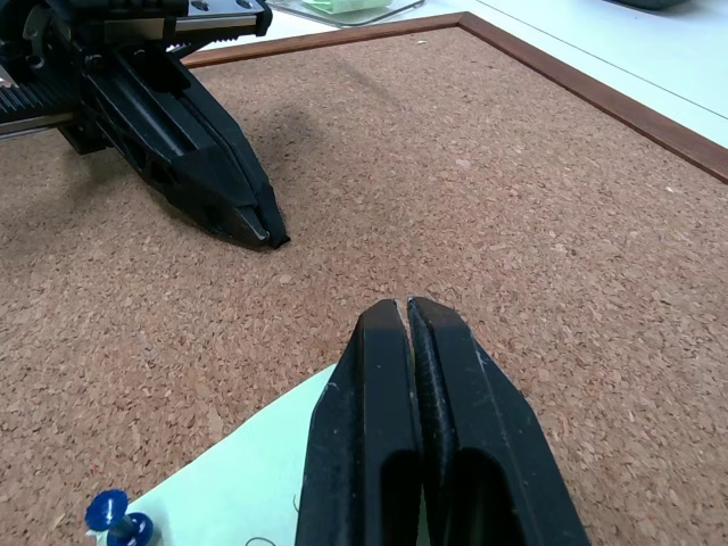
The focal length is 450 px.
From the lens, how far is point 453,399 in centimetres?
6.5

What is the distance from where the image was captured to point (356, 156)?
0.18 metres

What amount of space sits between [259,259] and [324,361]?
0.141 ft

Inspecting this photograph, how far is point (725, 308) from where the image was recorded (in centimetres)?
12.2

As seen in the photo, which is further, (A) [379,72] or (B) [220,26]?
(A) [379,72]

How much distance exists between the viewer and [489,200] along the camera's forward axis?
0.16m

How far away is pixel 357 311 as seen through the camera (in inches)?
4.87

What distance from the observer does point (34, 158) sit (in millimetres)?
185

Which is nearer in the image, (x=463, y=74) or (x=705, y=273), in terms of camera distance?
(x=705, y=273)

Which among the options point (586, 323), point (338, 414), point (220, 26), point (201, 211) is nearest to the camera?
point (338, 414)

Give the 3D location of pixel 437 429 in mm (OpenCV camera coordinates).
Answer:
(11, 23, 64)

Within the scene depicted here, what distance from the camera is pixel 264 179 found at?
14.2 cm

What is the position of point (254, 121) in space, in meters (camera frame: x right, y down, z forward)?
(-0.047, -0.069, 0.203)

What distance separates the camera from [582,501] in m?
0.09

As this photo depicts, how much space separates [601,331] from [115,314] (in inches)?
5.21

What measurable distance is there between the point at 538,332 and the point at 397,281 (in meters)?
0.04

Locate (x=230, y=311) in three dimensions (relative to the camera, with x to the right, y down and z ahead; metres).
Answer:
(-0.036, 0.011, 0.125)

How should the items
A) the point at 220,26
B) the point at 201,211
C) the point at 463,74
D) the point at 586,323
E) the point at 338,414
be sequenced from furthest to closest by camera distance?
the point at 463,74 → the point at 220,26 → the point at 201,211 → the point at 586,323 → the point at 338,414

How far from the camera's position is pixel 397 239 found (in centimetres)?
14.4

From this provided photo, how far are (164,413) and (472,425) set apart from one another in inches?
2.95

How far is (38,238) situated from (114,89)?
0.06 m

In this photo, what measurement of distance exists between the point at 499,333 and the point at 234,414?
6.9cm

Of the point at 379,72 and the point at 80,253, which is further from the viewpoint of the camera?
the point at 379,72
